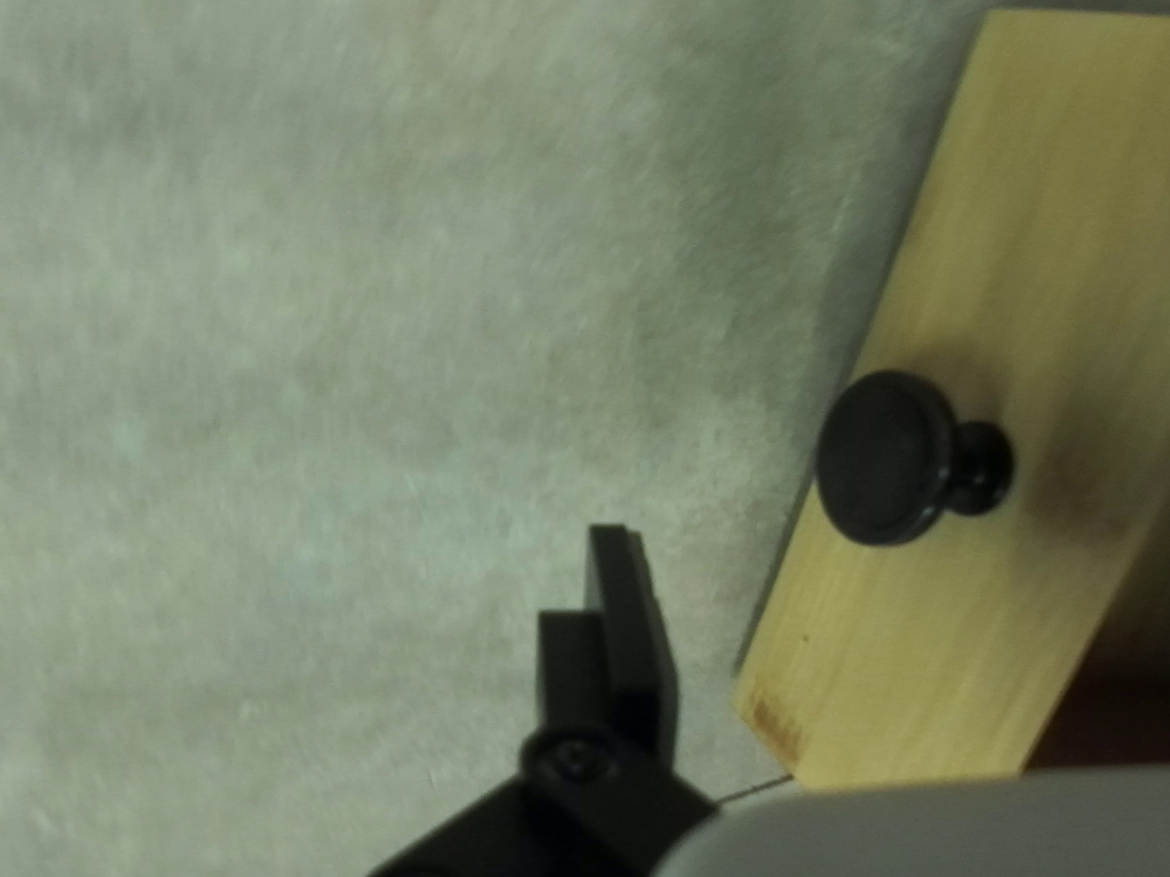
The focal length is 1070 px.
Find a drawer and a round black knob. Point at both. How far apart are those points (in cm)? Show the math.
Drawer: pixel (1057, 255), depth ≈ 18.0 cm
Round black knob: pixel (887, 458), depth ≈ 18.3 cm
Difference across the image ≈ 4.4 cm
Depth difference = 18.3 - 18.0 = 0.3 cm
Distance = √(difference across the image² + depth difference²) = √(4.4² + 0.3²) = 4.4 cm
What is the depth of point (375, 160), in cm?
17.7
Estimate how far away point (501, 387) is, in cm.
20.4
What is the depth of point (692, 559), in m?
0.242
